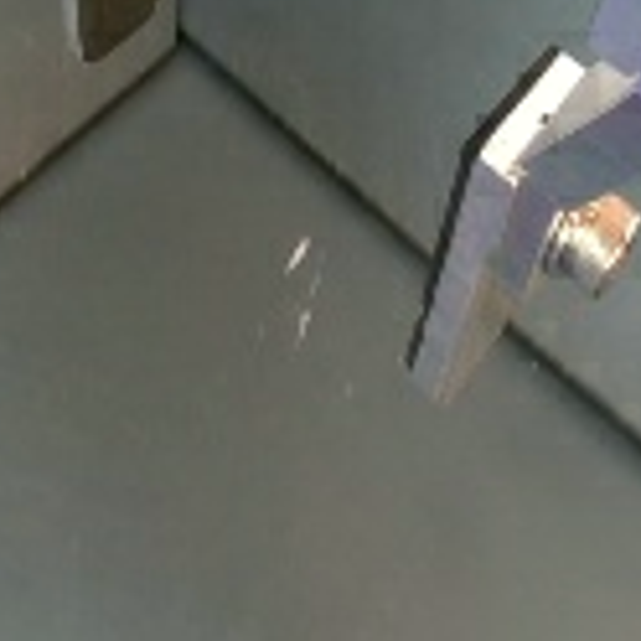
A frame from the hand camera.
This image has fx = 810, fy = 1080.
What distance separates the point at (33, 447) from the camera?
0.319 m
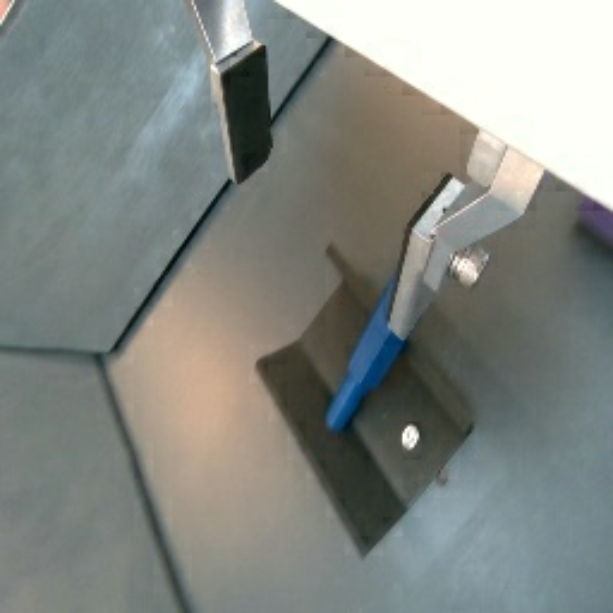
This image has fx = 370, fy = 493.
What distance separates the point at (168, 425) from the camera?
0.339 m
